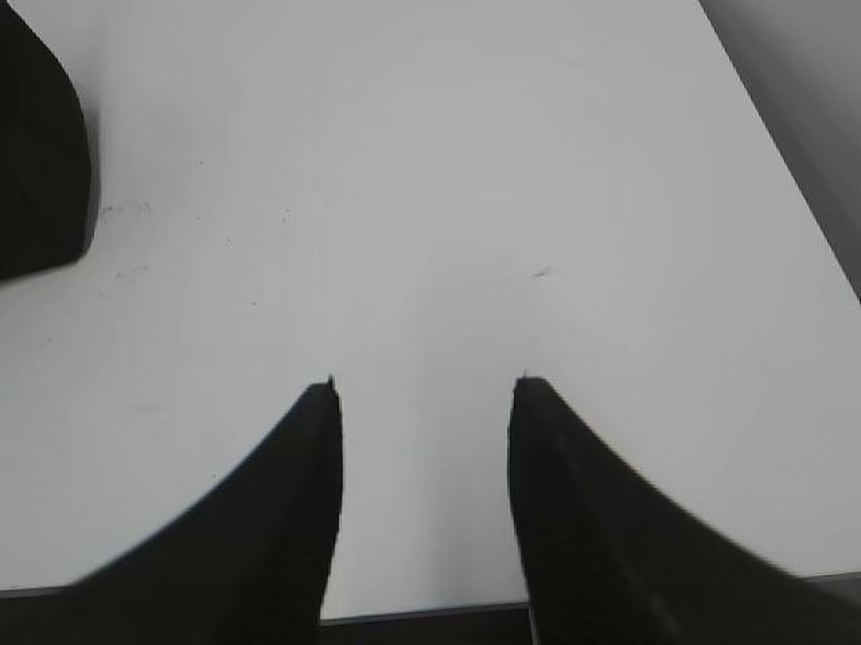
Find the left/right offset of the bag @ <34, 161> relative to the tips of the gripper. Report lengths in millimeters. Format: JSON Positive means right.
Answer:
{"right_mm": -219}
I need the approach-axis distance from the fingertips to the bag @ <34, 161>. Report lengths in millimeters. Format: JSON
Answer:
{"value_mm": 285}
